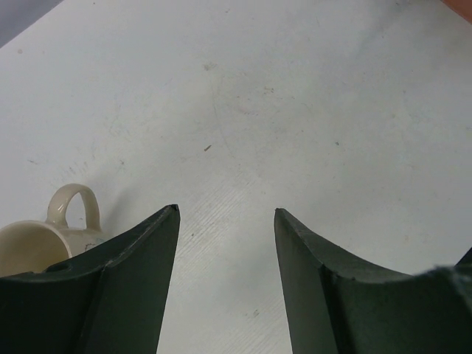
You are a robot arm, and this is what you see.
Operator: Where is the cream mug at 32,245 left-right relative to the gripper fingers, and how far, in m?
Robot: That's 0.201 meters left.
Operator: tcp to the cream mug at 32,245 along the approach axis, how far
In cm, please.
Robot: Roughly 4.9 centimeters ahead of the tips.
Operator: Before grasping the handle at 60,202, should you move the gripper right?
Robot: No
